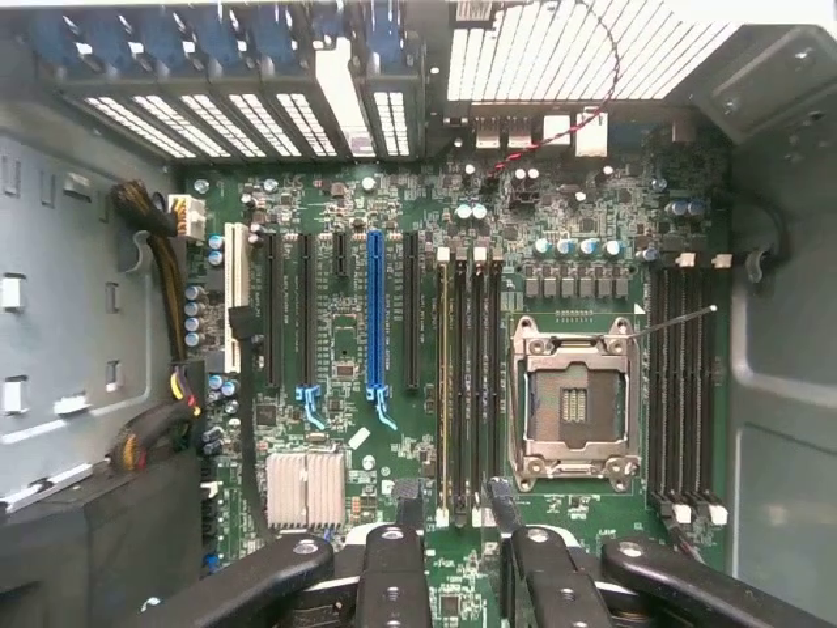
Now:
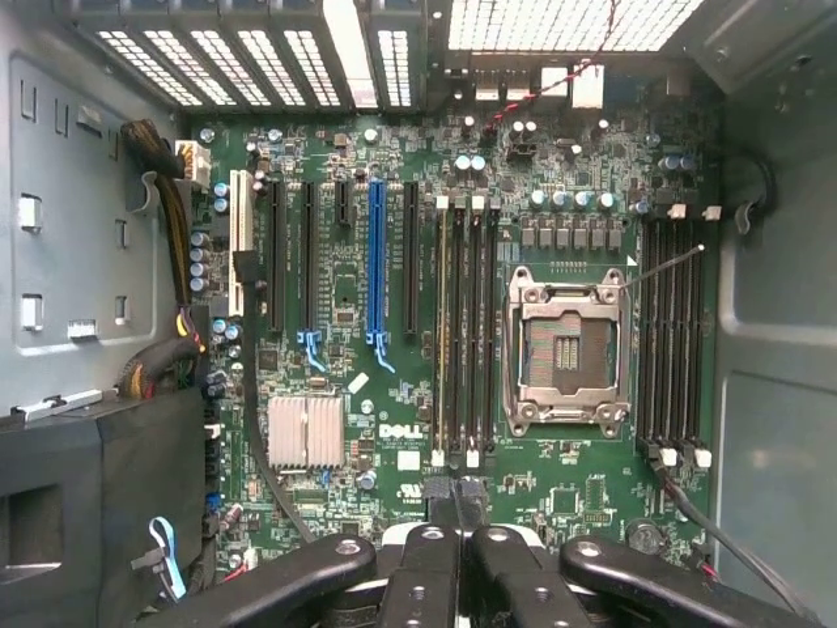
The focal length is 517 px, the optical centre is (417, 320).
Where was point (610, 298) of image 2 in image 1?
[617, 349]
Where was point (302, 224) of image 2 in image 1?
[300, 276]
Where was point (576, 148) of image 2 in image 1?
[579, 195]
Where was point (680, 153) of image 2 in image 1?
[687, 198]
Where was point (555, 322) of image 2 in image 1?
[561, 374]
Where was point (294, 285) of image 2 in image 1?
[292, 339]
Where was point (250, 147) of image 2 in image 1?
[245, 198]
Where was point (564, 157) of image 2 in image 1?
[567, 204]
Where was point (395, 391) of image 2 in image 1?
[397, 446]
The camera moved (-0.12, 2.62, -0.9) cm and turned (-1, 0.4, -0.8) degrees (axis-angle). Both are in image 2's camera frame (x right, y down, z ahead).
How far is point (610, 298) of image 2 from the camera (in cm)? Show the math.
Same point in image 1: (617, 349)
Lens distortion: small
Without the rotation = (617, 349) rotated by (1, -0.4, 0.8) degrees = (612, 343)
Disparity in y = 343 - 298 = 45 px
Pixels from centre = 343 - 320 = 23 px
Depth = (focal length * move down - pixels from centre * move ahead) / disparity = (517 * 2.62 - 23 * (-0.9)) / 45 = (1354.54 - (-20.7)) / 45 = 1375.24 / 45 = 30.6 cm
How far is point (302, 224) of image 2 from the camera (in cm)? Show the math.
Same point in image 1: (300, 276)
Lens distortion: small
Without the rotation = (300, 276) rotated by (1, -0.4, 0.8) degrees = (297, 265)
Disparity in y = 265 - 224 = 41 px
Pixels from centre = 265 - 320 = -55 px
Depth = (focal length * move down - pixels from centre * move ahead) / disparity = (517 * 2.62 - (-55) * (-0.9)) / 41 = (1354.54 - 49.5) / 41 = 1305.04 / 41 = 31.8 cm
